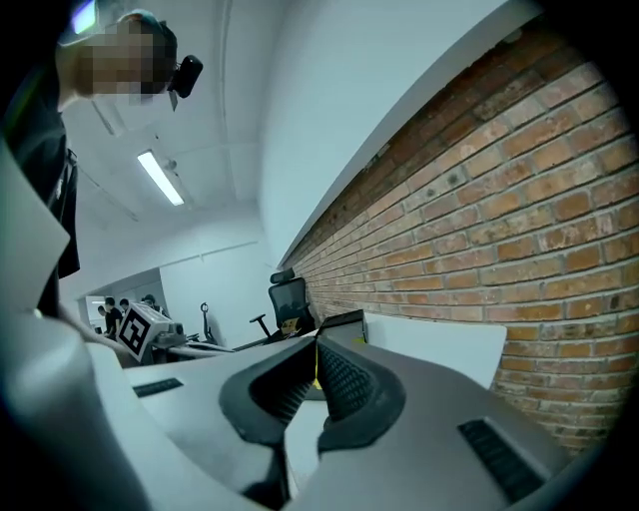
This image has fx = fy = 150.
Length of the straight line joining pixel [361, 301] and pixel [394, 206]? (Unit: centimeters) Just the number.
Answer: 58.3
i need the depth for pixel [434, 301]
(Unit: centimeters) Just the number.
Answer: 46.0
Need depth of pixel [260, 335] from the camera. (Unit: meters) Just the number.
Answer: 2.675
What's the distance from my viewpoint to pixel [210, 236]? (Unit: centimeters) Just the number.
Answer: 270.4
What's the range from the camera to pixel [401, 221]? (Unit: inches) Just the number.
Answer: 20.7
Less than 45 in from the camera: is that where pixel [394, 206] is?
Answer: Yes.
